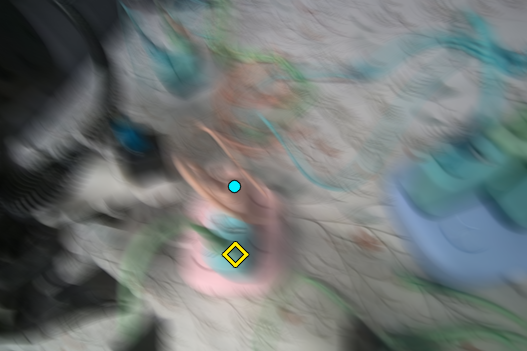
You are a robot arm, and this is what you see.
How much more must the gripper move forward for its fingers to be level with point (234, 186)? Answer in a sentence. The axial distance from the jaws to point (234, 186) is 10.8 centimetres.
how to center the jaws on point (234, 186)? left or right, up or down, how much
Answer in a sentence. Lining the jaws up with point (234, 186) requires a translation of 1.5 centimetres left and 1.1 centimetres up.
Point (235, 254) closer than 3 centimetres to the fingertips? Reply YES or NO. NO.
